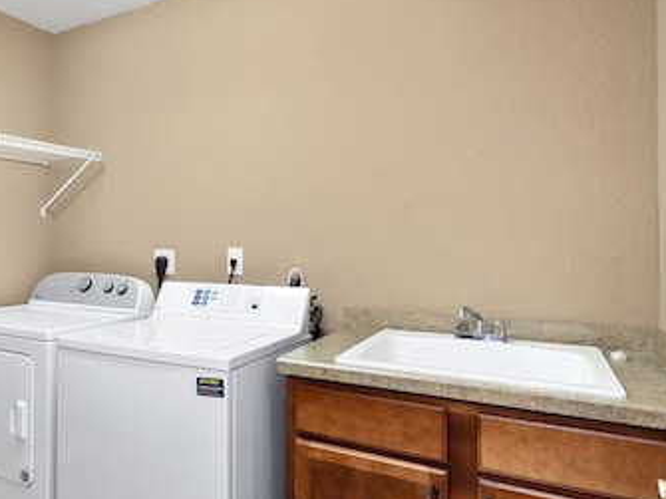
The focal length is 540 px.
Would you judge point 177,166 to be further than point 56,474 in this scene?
Yes

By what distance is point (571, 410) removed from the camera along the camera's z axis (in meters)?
1.34

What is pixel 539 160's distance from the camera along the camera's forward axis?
1986 mm

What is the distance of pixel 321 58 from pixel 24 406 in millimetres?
1771

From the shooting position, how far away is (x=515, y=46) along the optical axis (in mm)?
2007

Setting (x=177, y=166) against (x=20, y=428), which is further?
(x=177, y=166)

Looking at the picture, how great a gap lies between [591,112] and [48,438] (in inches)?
83.1

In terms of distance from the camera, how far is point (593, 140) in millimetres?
1937

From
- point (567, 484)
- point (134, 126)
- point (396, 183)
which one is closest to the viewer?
point (567, 484)

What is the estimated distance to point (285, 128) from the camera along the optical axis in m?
2.29

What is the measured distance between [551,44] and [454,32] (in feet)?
1.02

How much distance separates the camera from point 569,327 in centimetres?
195

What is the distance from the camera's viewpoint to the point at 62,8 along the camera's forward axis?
8.18 feet

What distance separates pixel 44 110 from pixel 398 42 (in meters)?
1.89

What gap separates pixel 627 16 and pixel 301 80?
3.53 feet

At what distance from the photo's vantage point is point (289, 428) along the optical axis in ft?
5.18

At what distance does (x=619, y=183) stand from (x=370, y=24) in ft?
3.34

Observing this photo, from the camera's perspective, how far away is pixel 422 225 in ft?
6.93

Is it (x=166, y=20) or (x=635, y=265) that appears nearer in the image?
(x=635, y=265)

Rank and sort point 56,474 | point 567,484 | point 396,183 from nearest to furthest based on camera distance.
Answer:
1. point 567,484
2. point 56,474
3. point 396,183

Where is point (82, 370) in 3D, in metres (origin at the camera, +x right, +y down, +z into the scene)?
(-0.83, 0.40, 1.65)

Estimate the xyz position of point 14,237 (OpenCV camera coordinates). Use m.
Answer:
(-1.64, -0.06, 2.51)

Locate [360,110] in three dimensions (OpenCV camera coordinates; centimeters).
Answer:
(8, -54, 219)
